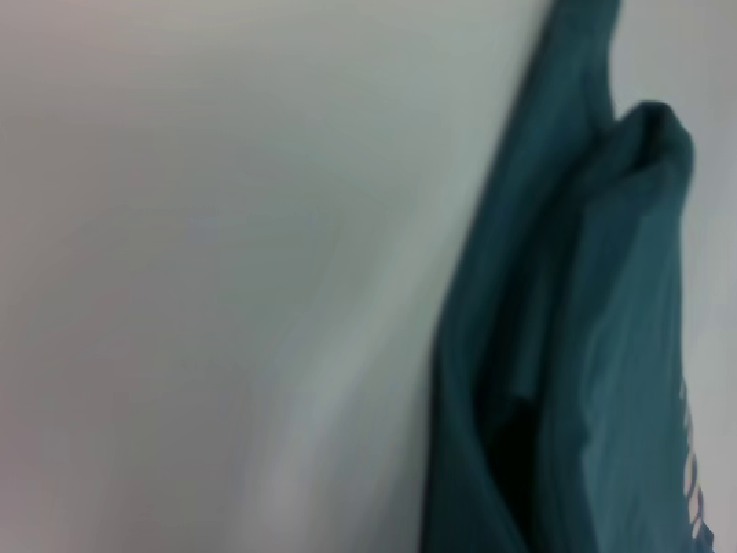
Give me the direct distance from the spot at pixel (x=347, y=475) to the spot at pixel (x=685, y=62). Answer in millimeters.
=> 351 mm
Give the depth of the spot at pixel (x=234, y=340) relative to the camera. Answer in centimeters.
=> 13.7 cm
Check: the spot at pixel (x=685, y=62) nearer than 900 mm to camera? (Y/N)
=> Y
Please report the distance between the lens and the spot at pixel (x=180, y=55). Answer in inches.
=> 4.8 in
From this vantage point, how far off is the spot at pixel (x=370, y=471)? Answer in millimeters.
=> 182 mm
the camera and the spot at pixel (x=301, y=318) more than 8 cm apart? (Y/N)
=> Y
